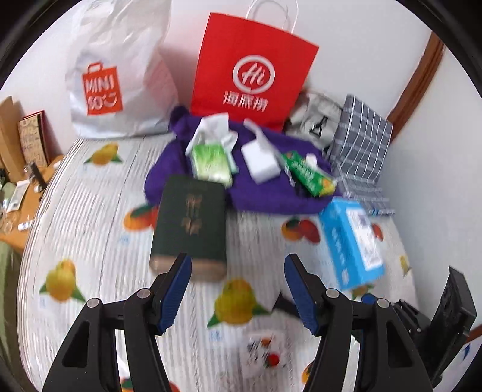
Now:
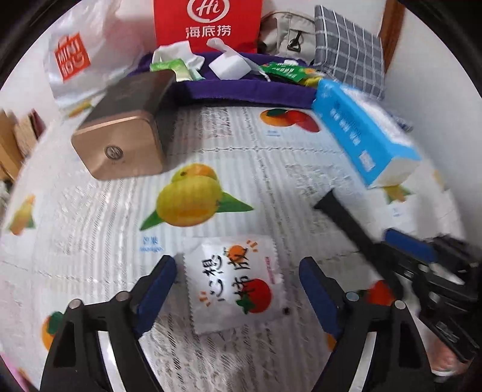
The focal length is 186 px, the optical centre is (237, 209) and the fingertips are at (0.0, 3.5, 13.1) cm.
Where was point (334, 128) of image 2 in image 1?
[330, 242]
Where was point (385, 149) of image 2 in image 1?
[359, 275]
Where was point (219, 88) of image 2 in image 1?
[256, 201]
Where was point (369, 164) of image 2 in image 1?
[346, 278]
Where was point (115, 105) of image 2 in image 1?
[186, 238]
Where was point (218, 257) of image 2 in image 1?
[256, 343]
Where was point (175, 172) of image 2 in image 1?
[224, 284]
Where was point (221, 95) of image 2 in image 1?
[256, 208]
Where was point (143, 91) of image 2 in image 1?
[211, 230]
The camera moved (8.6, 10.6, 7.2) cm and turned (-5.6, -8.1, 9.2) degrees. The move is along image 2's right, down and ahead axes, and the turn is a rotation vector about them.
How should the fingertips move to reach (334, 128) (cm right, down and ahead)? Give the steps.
Same point in image 1: (330, 242)
Lens distortion: too large to triangulate
Estimated depth ≈ 20.2 cm
Right of the camera ≈ 12.7 cm
Down from the camera ≈ -10.6 cm
From the fingertips = (right, down, depth) - fingertips = (12.7, -10.6, 20.2) - (0.0, 3.5, 13.1) = (12.7, -14.1, 7.1) cm
If I closed now, would that point be between the fingertips? no
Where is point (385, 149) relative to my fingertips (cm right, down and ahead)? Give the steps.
Same point in image 1: (359, 275)
Lens distortion: too large to triangulate
Estimated depth ≈ 13.0 cm
Right of the camera ≈ 14.3 cm
Down from the camera ≈ -5.8 cm
From the fingertips = (right, down, depth) - fingertips = (14.3, -5.8, 13.0) - (0.0, 3.5, 13.1) = (14.3, -9.3, -0.1) cm
If I closed now, would that point be between the fingertips? no
